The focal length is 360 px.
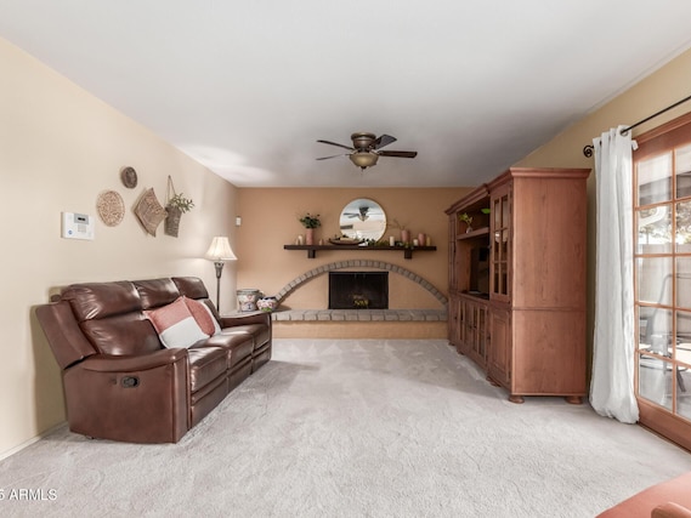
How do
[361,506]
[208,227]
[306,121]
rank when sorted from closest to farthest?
1. [361,506]
2. [306,121]
3. [208,227]

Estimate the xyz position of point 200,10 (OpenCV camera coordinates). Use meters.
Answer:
(-0.77, -1.33, 1.92)

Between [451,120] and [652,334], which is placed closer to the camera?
[652,334]

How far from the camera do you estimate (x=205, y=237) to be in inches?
197

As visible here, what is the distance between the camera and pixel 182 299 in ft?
11.8

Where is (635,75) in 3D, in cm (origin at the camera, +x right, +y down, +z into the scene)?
(211, -133, 249)

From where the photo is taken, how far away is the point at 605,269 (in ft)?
8.71

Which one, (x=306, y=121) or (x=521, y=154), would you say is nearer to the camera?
(x=306, y=121)

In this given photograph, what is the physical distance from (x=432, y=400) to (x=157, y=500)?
2.10 metres

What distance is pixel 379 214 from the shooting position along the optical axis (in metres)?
6.27

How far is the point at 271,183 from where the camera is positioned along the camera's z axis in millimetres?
6060

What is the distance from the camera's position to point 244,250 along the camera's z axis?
639 centimetres

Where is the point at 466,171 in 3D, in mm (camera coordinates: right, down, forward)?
(1793, -1286, 5149)

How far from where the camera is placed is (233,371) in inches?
128

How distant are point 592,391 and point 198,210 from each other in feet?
15.6

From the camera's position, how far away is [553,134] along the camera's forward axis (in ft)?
12.0

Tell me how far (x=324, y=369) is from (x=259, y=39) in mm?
3155

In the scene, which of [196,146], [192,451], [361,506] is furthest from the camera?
[196,146]

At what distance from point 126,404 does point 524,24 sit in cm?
333

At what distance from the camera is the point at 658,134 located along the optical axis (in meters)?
2.36

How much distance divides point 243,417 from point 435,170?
4.00 m

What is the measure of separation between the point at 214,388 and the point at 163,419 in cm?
51

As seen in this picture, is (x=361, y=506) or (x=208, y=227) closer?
(x=361, y=506)
